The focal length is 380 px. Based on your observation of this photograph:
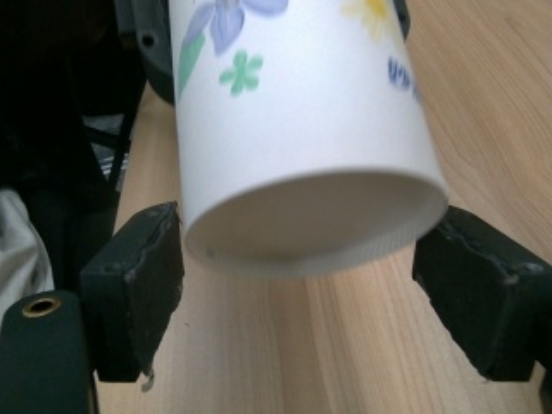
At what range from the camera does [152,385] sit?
0.671 ft

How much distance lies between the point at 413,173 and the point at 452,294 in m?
0.028

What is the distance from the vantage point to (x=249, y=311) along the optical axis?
21.8 centimetres

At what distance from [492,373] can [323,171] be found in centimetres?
5.0

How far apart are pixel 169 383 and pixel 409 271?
0.146 meters

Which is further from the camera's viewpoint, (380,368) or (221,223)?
(380,368)

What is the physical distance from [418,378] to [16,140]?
0.386 m

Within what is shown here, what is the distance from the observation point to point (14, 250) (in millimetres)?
258

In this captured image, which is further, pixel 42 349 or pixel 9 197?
pixel 9 197

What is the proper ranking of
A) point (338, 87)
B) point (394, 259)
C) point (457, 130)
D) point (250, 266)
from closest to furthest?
point (338, 87), point (250, 266), point (394, 259), point (457, 130)

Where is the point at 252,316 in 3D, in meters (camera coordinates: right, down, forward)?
(-0.013, 0.063, 0.215)

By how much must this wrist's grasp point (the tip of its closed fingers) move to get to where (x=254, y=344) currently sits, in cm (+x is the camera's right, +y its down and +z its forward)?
(-1.8, 6.9, 9.3)

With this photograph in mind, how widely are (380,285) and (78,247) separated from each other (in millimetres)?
261

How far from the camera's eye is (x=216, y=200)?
0.077m

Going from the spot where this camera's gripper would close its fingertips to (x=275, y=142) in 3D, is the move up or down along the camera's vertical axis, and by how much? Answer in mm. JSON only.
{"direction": "up", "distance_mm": 19}

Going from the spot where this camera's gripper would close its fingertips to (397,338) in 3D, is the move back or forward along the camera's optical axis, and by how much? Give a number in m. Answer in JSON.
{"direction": "forward", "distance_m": 0.077}

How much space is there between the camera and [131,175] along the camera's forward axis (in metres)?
0.317

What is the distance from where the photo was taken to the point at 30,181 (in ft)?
1.119

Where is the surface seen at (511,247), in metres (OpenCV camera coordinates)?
(0.046, 0.008, 0.074)

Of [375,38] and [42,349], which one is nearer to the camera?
[42,349]

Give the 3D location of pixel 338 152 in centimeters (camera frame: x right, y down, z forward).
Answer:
(1.2, -1.1, 7.3)

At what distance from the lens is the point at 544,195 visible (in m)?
0.218

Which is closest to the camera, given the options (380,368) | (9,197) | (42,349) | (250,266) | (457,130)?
(42,349)

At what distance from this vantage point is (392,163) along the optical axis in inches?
2.99

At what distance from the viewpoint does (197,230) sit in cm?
8.4

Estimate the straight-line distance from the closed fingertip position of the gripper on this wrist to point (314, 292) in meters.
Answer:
0.112

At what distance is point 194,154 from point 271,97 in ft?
0.071
